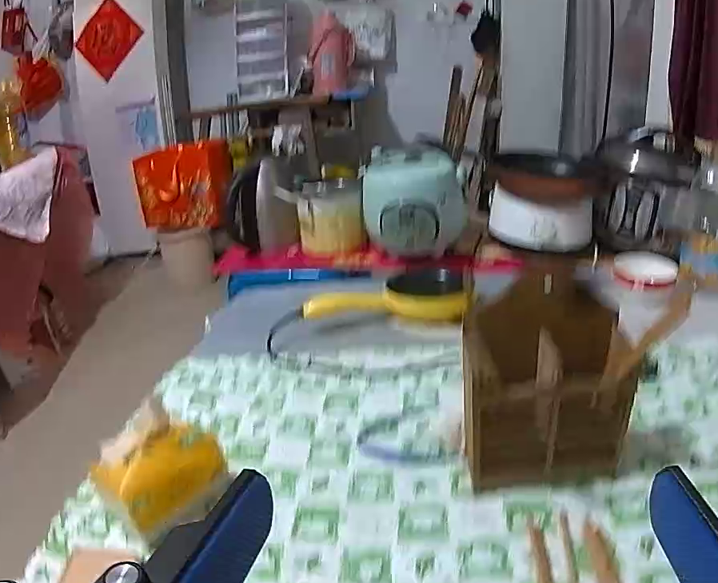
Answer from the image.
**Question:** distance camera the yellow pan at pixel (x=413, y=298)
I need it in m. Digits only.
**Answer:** 0.765

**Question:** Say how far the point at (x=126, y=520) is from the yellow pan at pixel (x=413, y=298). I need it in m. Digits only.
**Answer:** 0.530

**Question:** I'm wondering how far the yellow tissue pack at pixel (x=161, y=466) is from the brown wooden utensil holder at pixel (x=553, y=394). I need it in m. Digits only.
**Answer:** 0.344

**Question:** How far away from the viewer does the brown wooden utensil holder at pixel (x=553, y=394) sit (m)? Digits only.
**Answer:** 0.367

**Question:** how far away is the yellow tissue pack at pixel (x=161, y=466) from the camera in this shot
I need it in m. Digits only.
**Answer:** 0.394

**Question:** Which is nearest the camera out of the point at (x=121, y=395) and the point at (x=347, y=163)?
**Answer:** point at (x=121, y=395)

